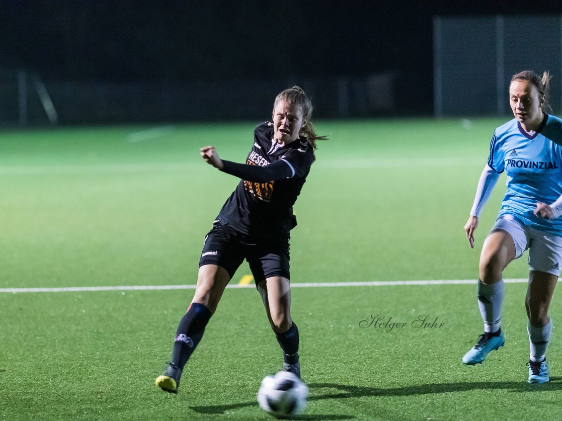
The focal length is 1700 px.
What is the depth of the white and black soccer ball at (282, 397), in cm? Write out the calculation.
Endpoints: (257, 395), (307, 395)
Physical size ≈ 27.5 cm
Size in the image = 307 - 257 = 50 px
Depth = focal length * physical size / size in the image = 1700 * 27.5 / 50 = 935.0 cm
